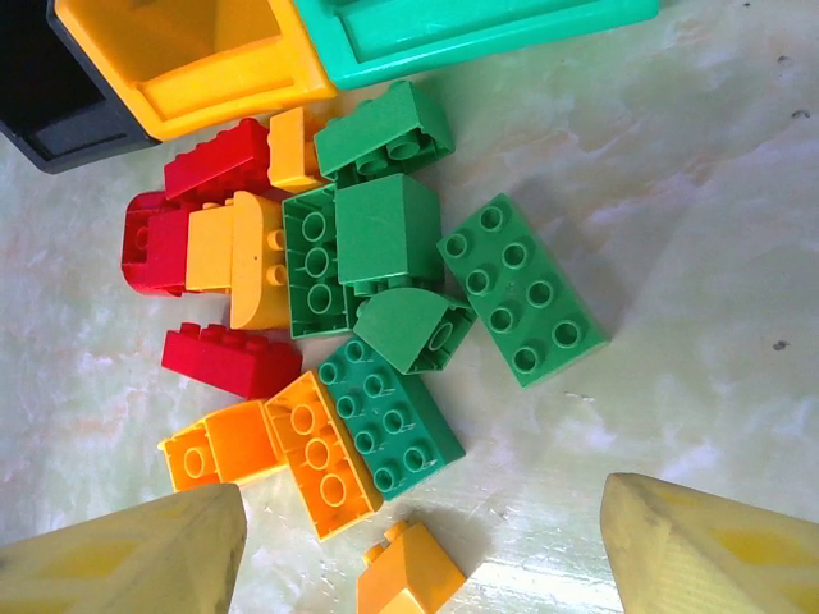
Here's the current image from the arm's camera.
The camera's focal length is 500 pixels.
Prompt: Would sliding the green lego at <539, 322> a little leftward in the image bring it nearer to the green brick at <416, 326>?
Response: yes

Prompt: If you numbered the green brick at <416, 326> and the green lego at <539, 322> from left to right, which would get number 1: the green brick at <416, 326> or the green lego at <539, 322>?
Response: the green brick

